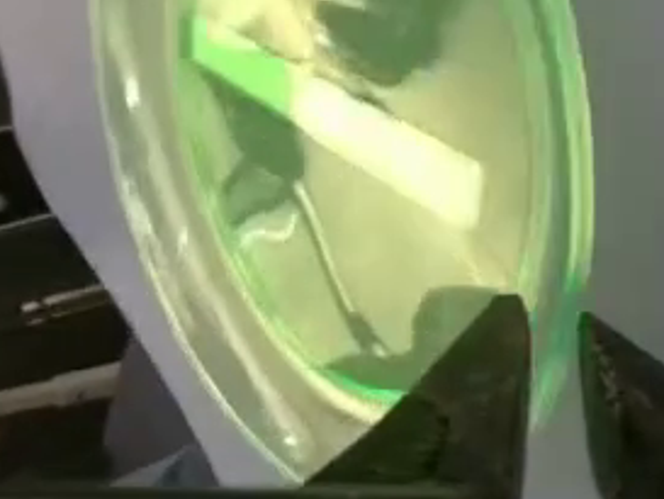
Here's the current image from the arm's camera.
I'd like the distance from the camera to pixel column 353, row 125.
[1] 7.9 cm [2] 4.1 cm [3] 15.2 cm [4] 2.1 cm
3
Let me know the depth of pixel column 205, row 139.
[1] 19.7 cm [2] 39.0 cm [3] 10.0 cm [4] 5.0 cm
1
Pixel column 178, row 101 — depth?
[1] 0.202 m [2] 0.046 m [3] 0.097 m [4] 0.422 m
1
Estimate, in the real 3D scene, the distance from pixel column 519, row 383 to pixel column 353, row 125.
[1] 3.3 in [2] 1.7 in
1
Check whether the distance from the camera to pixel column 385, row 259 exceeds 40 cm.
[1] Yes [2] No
2
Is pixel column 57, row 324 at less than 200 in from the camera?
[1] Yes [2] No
1
